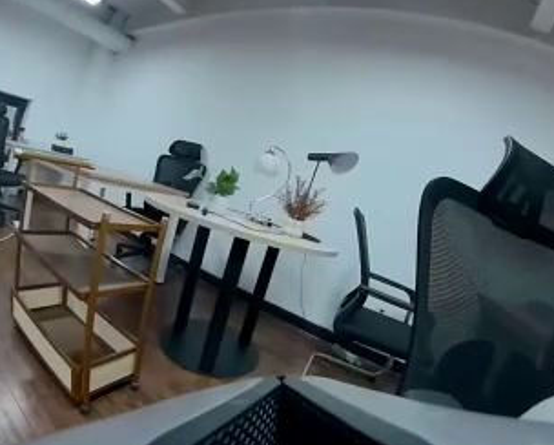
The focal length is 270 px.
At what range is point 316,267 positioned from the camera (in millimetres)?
1998

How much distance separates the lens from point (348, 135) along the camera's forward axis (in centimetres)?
195.0

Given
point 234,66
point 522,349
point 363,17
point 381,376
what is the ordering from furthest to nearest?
point 234,66 → point 363,17 → point 381,376 → point 522,349

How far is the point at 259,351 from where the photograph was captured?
60.34 inches

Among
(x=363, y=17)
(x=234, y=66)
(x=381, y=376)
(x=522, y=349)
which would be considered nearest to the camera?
(x=522, y=349)

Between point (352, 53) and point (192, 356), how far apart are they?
2.35m

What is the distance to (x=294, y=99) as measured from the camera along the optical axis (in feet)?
7.02

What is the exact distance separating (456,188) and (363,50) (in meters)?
1.97

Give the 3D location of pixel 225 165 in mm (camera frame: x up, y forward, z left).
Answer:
(509, 2379, 454)

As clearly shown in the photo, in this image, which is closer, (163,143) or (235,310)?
(235,310)

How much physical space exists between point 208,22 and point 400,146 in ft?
7.85

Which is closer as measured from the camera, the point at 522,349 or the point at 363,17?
the point at 522,349

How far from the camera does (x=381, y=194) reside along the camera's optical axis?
6.016ft

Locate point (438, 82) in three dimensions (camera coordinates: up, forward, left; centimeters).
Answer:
(100.2, 169.5, -113.3)

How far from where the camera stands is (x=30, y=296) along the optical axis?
1.00 m

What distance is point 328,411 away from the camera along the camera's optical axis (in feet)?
0.23

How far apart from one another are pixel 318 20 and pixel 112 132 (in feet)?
8.82

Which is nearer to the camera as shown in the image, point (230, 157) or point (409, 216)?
point (409, 216)

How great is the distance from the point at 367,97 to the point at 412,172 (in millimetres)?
649

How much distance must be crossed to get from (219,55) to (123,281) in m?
2.47

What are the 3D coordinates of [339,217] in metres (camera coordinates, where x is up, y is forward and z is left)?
(0.036, 1.945, -0.450)

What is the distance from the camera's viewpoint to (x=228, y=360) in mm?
1324

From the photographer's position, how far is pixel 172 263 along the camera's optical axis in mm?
2545
